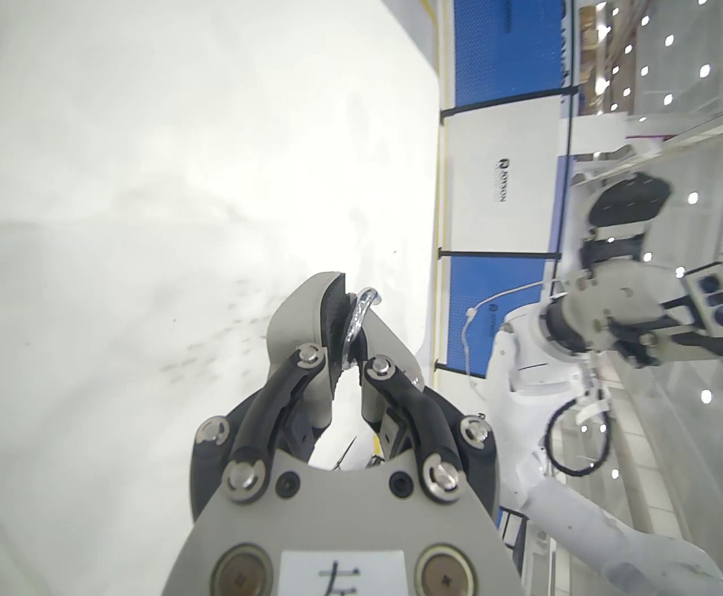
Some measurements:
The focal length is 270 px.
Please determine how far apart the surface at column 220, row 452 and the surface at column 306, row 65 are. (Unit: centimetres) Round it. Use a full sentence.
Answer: distance from the surface at column 220, row 452 to the surface at column 306, row 65 is roughly 29 cm
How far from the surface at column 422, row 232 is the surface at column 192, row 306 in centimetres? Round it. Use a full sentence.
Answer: The surface at column 192, row 306 and the surface at column 422, row 232 are 49 cm apart.
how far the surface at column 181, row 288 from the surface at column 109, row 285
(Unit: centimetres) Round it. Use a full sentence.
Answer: Between the surface at column 181, row 288 and the surface at column 109, row 285, the distance is 4 cm.
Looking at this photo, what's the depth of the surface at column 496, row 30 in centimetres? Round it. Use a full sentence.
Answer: In camera coordinates, the surface at column 496, row 30 has a depth of 239 cm.
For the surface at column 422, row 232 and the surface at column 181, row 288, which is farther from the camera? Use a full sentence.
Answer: Out of the surface at column 422, row 232 and the surface at column 181, row 288, the one further from the camera is the surface at column 422, row 232.
